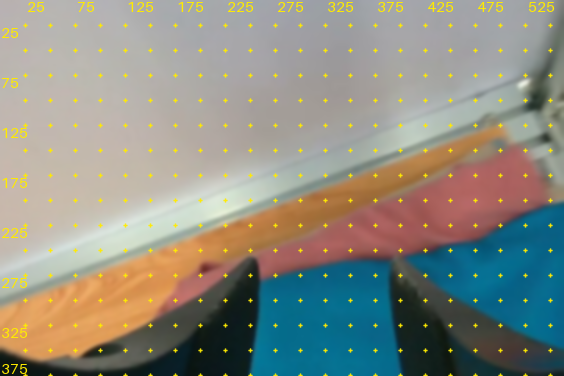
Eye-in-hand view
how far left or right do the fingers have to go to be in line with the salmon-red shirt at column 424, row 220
58 mm to the right.

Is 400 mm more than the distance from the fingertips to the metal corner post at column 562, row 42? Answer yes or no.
Yes.

